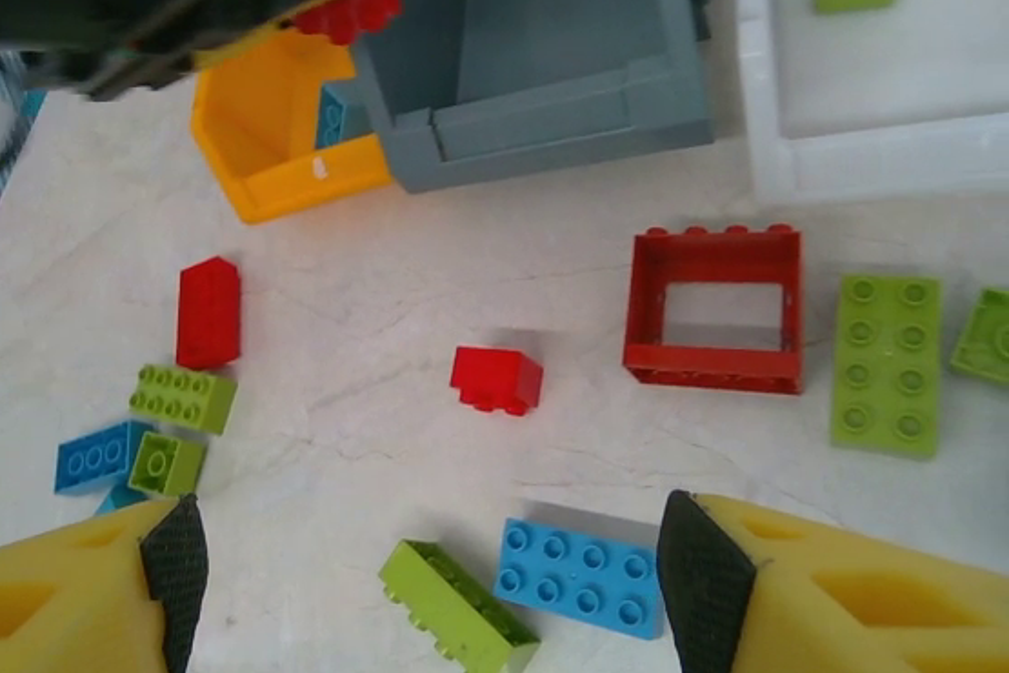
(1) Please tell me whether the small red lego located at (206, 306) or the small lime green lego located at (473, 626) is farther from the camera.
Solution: the small red lego
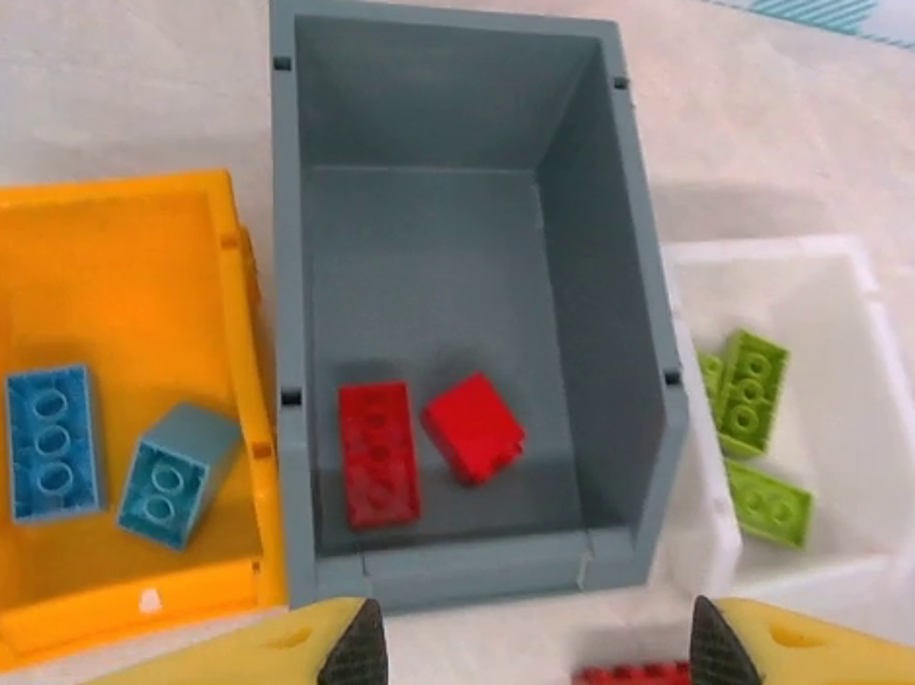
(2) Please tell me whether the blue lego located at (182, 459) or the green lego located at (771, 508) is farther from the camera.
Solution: the green lego
